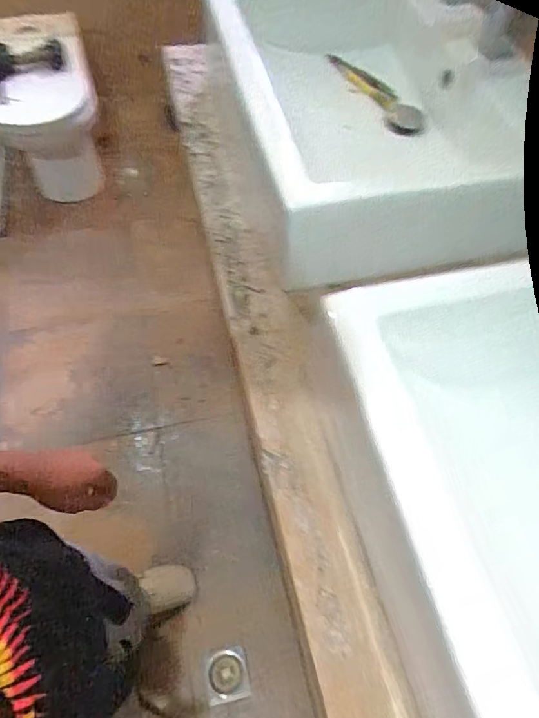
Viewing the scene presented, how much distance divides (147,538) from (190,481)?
207mm

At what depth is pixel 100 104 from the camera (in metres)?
1.646

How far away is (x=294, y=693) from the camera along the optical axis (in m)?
1.076

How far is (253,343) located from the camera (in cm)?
61.0

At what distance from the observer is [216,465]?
1363 mm

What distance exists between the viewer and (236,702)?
3.480 ft

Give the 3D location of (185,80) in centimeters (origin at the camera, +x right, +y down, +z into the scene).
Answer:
(-18.3, -60.6, 95.8)

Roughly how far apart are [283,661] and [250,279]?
981 mm

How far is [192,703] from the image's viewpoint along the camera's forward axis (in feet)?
3.445

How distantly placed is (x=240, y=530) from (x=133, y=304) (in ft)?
3.087

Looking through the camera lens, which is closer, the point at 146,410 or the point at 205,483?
the point at 205,483

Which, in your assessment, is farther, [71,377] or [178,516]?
[71,377]

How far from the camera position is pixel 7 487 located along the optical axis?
0.470 metres

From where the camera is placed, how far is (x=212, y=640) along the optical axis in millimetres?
1114

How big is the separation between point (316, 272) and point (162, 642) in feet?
3.211

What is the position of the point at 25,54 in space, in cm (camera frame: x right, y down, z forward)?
(-99.7, -124.5, 179.7)

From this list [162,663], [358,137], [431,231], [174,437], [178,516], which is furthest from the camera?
[174,437]

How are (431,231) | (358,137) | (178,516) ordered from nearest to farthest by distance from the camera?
(431,231) < (358,137) < (178,516)

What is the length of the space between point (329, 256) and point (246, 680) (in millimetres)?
1036

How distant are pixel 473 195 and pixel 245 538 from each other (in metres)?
0.996

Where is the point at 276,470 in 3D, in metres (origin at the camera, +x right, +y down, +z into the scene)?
(0.009, 0.130, 0.514)

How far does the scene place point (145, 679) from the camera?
1056mm

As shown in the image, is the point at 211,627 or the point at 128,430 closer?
the point at 211,627
